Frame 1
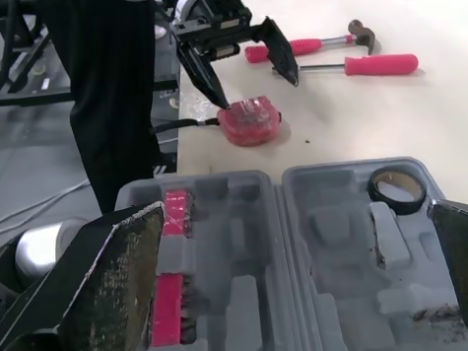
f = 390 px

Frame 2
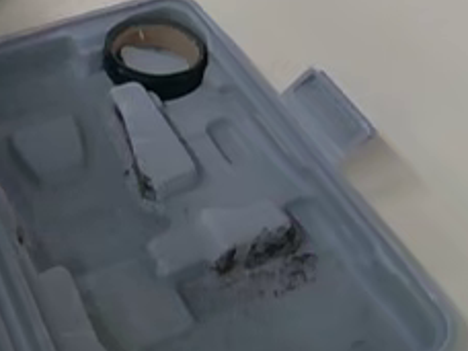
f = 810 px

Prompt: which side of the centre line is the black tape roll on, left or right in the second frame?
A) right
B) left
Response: B)

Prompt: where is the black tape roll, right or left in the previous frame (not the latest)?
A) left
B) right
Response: B)

